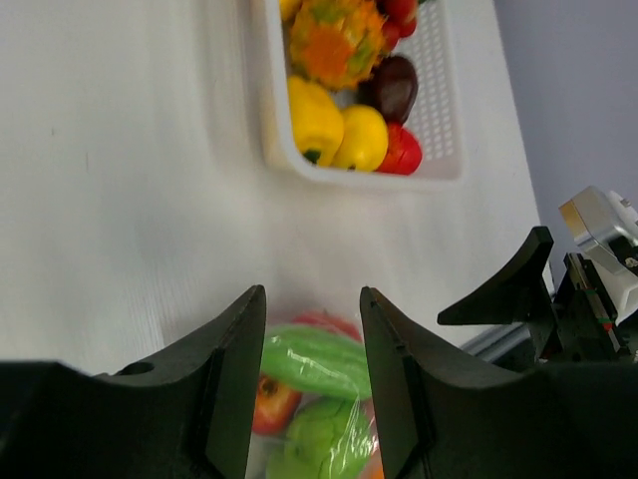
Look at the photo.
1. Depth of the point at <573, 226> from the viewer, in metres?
0.233 m.
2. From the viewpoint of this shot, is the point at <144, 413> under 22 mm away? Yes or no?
No.
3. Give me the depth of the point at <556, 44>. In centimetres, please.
76.1 cm.
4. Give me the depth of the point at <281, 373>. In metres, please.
0.295 m.
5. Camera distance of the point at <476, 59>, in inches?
27.6 in.
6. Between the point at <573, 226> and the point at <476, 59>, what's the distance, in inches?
23.0 in.
